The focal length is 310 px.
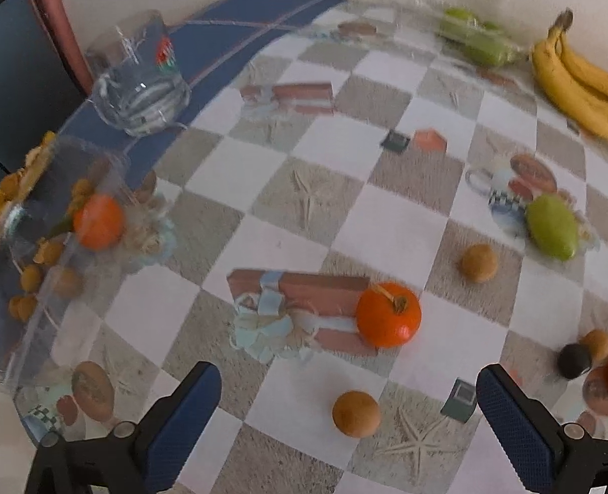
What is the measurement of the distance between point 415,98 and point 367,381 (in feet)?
0.829

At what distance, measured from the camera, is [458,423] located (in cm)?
14.4

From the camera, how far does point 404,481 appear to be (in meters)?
0.134

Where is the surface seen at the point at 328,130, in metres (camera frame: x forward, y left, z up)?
(0.249, -0.018, 0.099)

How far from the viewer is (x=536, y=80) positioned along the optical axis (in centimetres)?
28.6

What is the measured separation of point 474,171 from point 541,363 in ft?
0.524

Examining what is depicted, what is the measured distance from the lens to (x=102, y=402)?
16.9cm

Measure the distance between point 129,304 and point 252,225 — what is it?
11.0 centimetres

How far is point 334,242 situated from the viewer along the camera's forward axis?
204 mm

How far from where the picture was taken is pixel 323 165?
9.18 inches

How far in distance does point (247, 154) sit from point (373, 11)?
0.347m

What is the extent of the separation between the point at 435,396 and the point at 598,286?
7.00 inches

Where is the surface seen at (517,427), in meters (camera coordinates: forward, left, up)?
(0.061, -0.060, -0.052)

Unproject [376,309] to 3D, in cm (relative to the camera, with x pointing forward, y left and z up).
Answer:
(15.3, -3.7, -3.2)

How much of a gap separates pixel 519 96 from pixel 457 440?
14.05 inches

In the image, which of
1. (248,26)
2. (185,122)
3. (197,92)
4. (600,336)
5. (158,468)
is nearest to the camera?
(158,468)

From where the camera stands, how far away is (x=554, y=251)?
16.8 cm

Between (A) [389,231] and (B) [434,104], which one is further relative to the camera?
(B) [434,104]

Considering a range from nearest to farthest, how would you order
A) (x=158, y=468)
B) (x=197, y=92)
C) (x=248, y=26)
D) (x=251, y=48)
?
(x=158, y=468) < (x=197, y=92) < (x=251, y=48) < (x=248, y=26)

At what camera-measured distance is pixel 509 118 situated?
0.245 metres

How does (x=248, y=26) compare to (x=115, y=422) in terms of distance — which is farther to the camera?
(x=248, y=26)

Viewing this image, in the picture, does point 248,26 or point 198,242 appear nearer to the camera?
point 198,242

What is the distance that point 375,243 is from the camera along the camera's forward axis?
0.201 m
